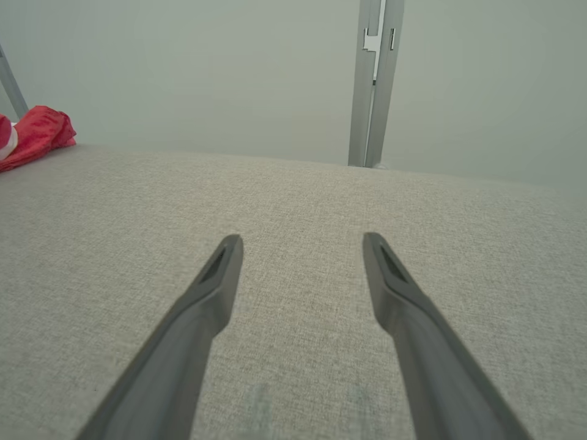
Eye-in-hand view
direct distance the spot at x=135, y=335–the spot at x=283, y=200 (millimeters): 164
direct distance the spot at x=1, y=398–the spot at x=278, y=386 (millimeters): 135
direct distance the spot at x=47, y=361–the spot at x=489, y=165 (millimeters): 658
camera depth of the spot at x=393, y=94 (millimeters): 538
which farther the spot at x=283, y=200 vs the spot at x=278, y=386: spot at x=283, y=200
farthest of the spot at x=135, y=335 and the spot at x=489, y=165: spot at x=489, y=165
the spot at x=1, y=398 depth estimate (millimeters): 138
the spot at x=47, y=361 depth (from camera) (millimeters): 153
